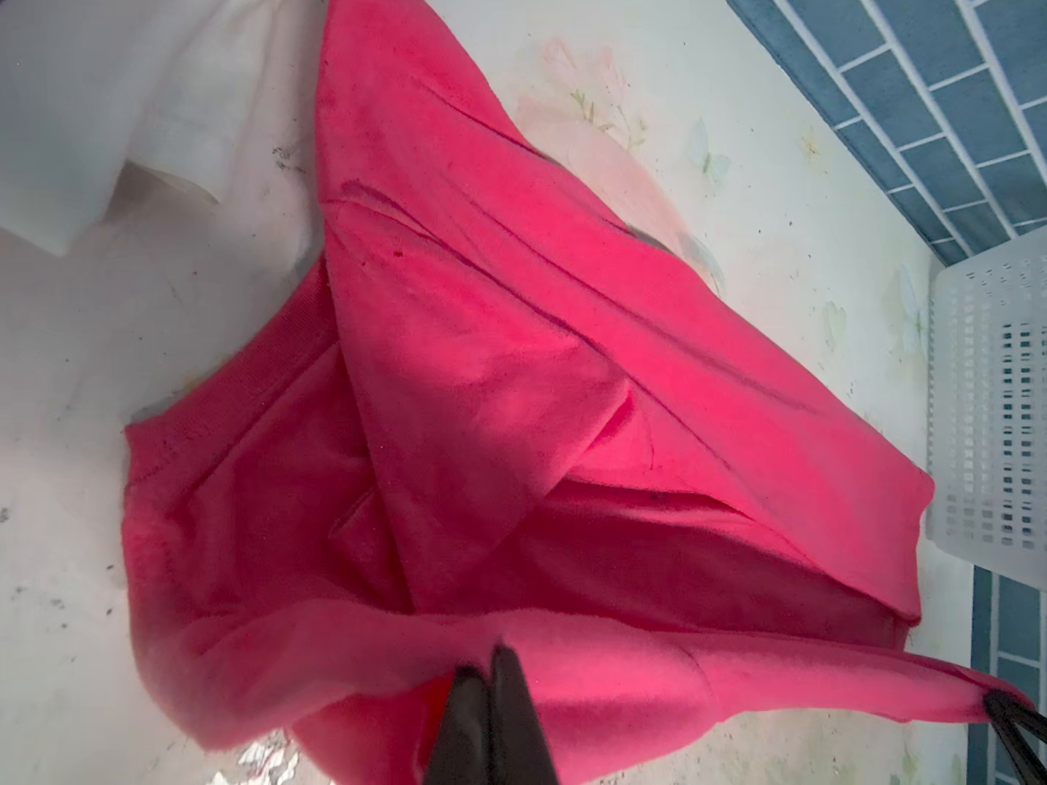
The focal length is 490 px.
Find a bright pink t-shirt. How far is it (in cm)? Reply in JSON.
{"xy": [485, 362], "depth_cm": 20.8}
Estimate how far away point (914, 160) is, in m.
0.49
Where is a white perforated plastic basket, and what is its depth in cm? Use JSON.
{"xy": [1016, 401], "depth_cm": 45.8}
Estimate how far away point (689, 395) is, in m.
0.29
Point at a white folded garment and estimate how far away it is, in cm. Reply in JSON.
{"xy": [28, 99], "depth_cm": 11.9}
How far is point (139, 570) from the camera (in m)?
0.15
